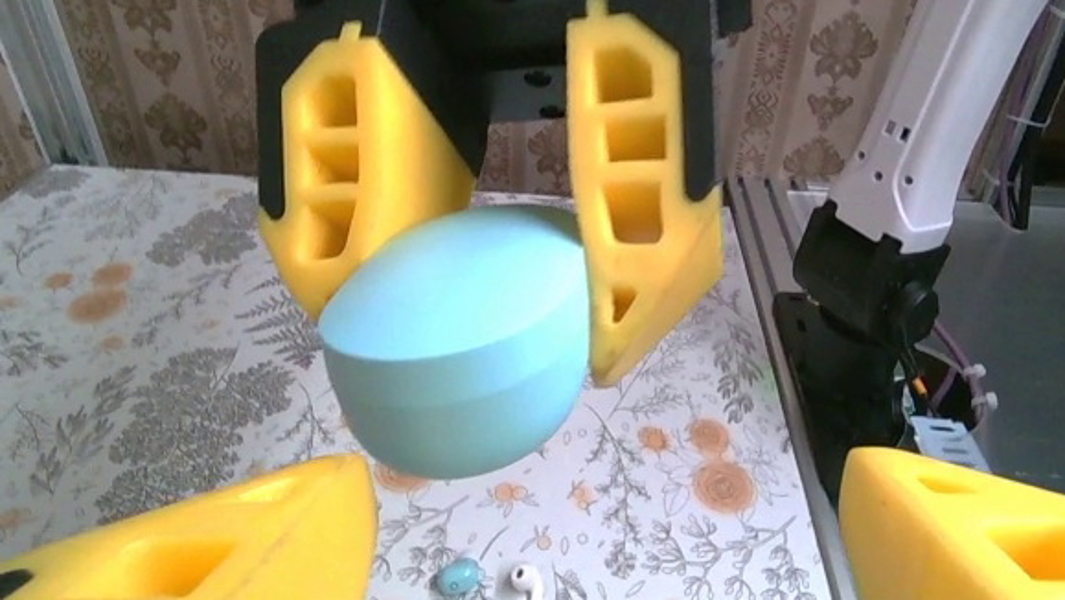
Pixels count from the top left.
Toward the white earbud near (526, 591), the case near (469, 341) must move in the image in this vertical direction: down.
For the teal earbud near (460, 575) versus the case near (469, 341) in the camera frame, the vertical direction is down.
Pushing the white earbud near (526, 591) to the case near (469, 341) moves it, in depth from the camera, closer
In distance from the camera, the case near (469, 341) compared with the teal earbud near (460, 575) is closer.
